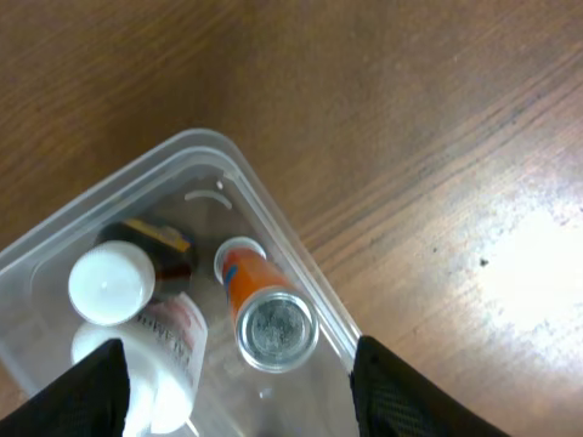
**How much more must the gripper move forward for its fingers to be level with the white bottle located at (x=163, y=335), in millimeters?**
Looks like 67 millimeters.

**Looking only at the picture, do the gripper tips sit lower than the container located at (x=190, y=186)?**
Yes.

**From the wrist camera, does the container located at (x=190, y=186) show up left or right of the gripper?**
Hmm, left.

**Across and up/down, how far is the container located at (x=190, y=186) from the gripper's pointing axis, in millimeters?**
It's 36 millimeters left and 24 millimeters down.

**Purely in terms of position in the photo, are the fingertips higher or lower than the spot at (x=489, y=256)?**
In the photo, the fingertips appear lower than the spot at (x=489, y=256).

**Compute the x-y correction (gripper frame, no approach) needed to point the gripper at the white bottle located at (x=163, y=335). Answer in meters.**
Move 0.036 meters left and 0.054 meters down.

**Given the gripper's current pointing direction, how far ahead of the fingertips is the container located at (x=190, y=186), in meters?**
Still 0.176 meters.

